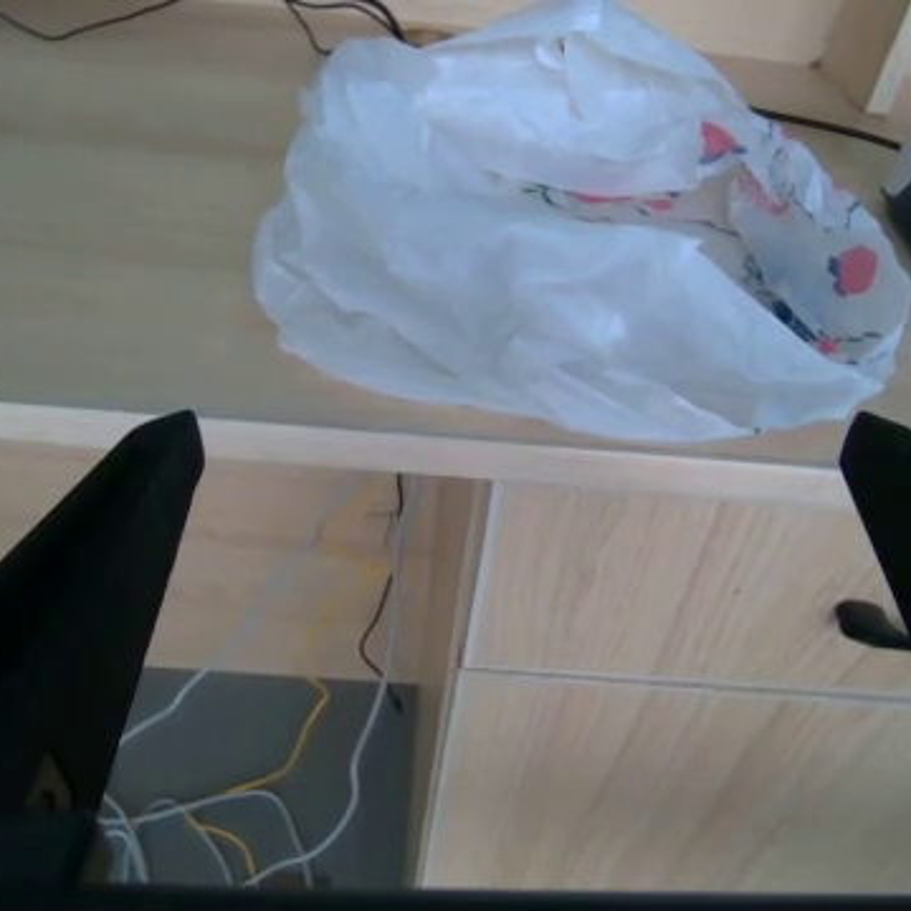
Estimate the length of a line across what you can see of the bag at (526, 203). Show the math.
Real size ≈ 27.4 cm
Opposite edges: (290, 158), (906, 276)
Size in pixels = √((906 − 290)² + (276 − 158)²) = 627 px
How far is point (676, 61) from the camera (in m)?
0.461
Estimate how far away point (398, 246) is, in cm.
26.2
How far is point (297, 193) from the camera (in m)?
0.337
